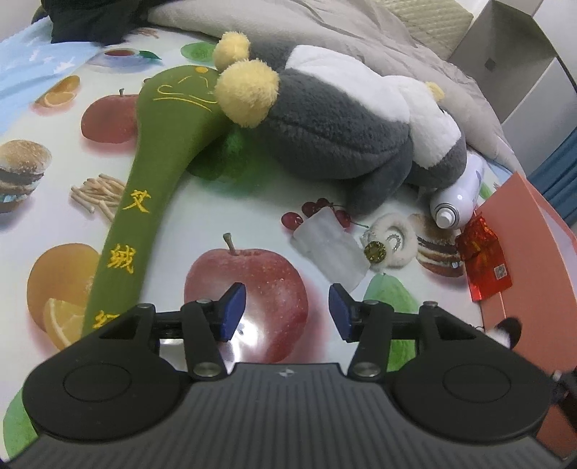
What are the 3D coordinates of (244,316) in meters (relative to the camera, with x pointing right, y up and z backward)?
(-0.027, -0.057, -0.163)

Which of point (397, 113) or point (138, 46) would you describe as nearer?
point (397, 113)

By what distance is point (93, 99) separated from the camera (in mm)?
219

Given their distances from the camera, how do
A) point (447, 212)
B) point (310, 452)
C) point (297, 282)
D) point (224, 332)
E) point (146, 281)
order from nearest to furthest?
point (310, 452)
point (224, 332)
point (146, 281)
point (297, 282)
point (447, 212)

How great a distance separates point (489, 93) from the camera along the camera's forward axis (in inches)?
55.75

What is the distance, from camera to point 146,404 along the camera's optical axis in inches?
1.69

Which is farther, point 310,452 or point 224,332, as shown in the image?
point 224,332

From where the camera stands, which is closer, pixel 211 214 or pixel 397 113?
pixel 211 214

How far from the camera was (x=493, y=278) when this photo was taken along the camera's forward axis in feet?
0.786

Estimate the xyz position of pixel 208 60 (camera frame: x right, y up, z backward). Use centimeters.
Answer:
(-11.8, 24.7, -33.7)

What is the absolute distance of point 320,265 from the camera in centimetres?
20.8

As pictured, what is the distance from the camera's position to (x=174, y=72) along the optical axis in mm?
206

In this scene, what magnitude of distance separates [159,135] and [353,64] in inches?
7.01

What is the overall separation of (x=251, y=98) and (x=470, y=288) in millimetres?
306

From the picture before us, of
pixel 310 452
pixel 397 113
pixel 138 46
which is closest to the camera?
pixel 310 452

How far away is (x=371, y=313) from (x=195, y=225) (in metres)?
0.140

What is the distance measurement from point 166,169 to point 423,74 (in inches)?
21.35

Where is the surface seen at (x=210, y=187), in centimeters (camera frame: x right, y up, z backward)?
(-6.3, 3.2, -21.2)

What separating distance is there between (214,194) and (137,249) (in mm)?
89

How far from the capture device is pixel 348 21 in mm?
575

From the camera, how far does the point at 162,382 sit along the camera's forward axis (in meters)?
0.051

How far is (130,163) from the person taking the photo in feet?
0.641

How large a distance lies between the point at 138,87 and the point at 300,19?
16.06 inches
